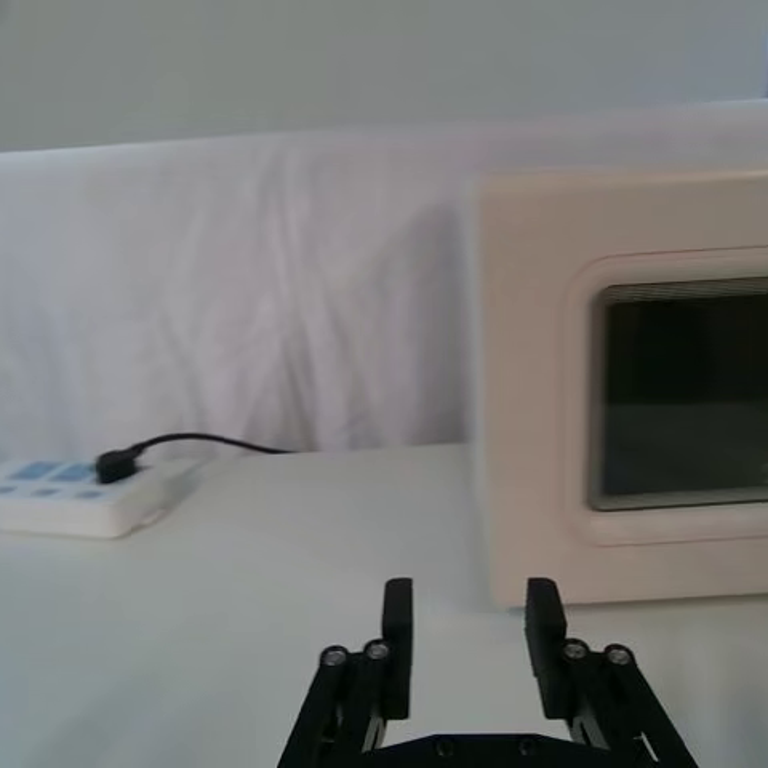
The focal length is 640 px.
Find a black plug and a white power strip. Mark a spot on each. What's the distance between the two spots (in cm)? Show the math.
Black plug: pixel (117, 464), depth ~ 52.8 cm
White power strip: pixel (24, 496), depth ~ 51.2 cm
Gap in the image plane ~ 7.3 cm
Depth gap = 52.8 - 51.2 = 1.6 cm
Total distance = sqrt(gap in the image plane**2 + depth gap**2) = sqrt(7.3**2 + 1.6**2) = 7.5 cm
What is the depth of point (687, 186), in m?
0.285
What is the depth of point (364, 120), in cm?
81.3
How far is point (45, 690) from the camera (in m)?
0.346
